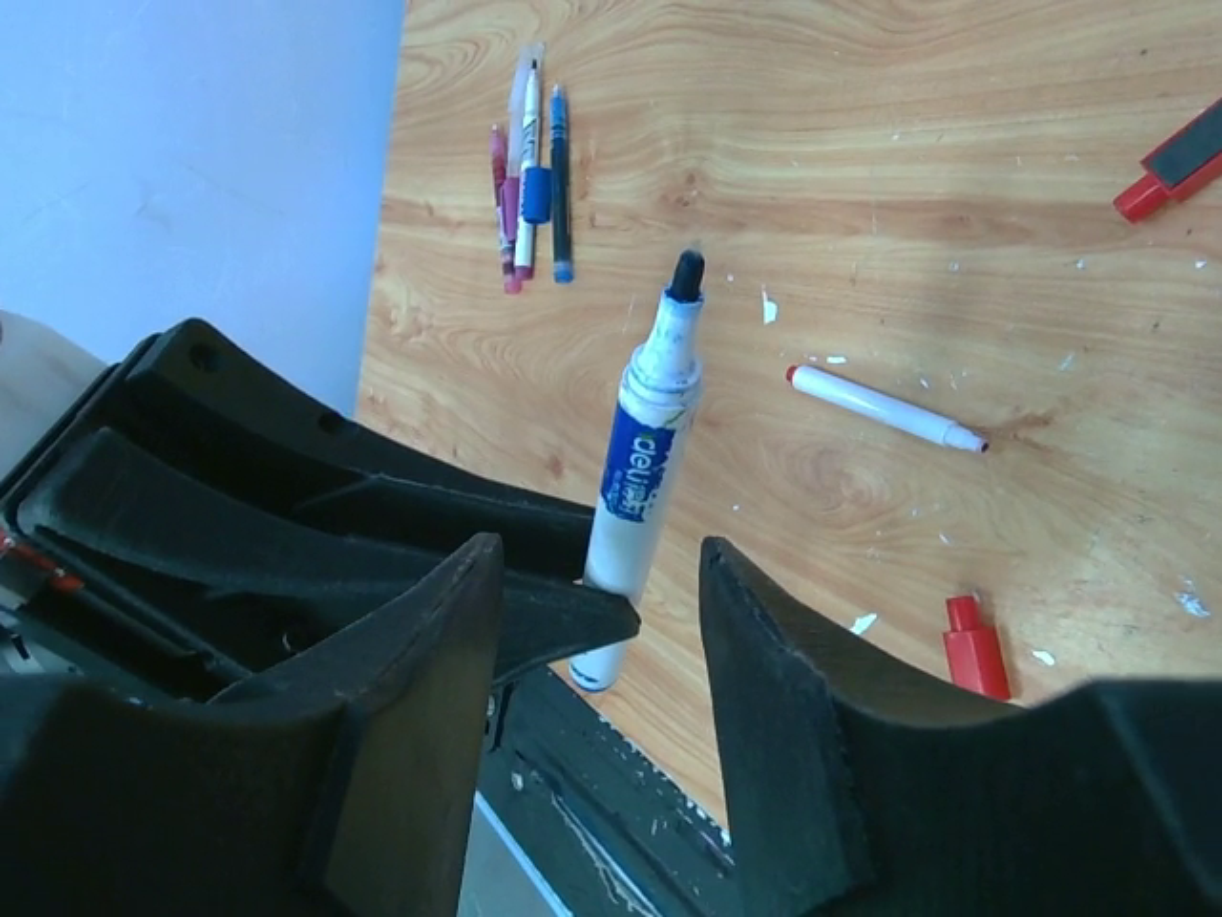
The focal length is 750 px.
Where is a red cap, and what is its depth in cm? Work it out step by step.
Location: (974, 648)
Edges: (948, 656), (998, 644)
Apparent size = sqrt((998 - 948)^2 + (656 - 644)^2) = 51 px
True size: about 1.6 cm
Distance from the camera = focal length * true size / apparent size = 750 * 1.6 / 51 = 23.5 cm
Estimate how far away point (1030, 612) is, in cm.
23.0
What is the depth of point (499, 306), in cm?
49.7
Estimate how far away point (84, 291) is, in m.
0.613
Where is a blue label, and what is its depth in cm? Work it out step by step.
Location: (638, 449)
Edges: (608, 460), (664, 474)
Apparent size = sqrt((664 - 608)^2 + (474 - 460)^2) = 58 px
True size: about 1.1 cm
Distance from the camera = focal length * true size / apparent size = 750 * 1.1 / 58 = 14.2 cm
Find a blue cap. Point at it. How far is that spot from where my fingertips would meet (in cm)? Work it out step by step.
Where the fingertips would meet: at (573, 552), depth: about 14.9 cm
Blue cap: at (537, 182), depth: about 44.4 cm
Forward = object depth - fingertip depth = 44.4 - 14.9 = 29.5 cm
Right of the fingertips: about -3.4 cm
Down from the fingertips: about -18.2 cm
Distance = sqrt(forward^2 + right^2 + down^2) = sqrt(29.5^2 + (-3.4)^2 + (-18.2)^2) = 34.8 cm
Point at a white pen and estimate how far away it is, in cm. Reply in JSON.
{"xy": [825, 386], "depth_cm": 28.4}
